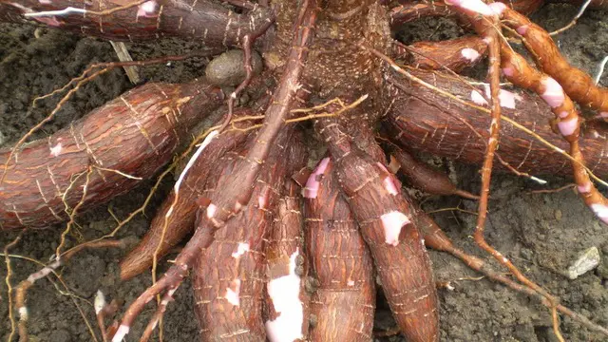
Checking: how far is the small stone at (x=231, y=67) from the spot at pixel (x=301, y=34)? In centimetres, please. No need to be exact. Don't use digits.
ten centimetres
Can you tell how far the small stone at (x=231, y=67) is from the camera? In centimetres, please. No need to be exact. Don't use digits.
sixty-eight centimetres
depth from camera for the spot at pixel (x=478, y=291)
In centimetres, please. No need to be exact. Don't use digits.
seventy centimetres
distance from camera to the spot at pixel (x=301, y=34)? In centimetres, please. No need to be exact. Don't use digits.
sixty centimetres
So how far away from us is the spot at pixel (x=215, y=106) in this picture? In centimetres, please. No need to be exact. Don't use digits.
seventy centimetres
If I'm looking through this camera, how far away is the spot at pixel (x=520, y=77)? In centimetres, please. No need to be exact. Don't use digits.
fifty-nine centimetres
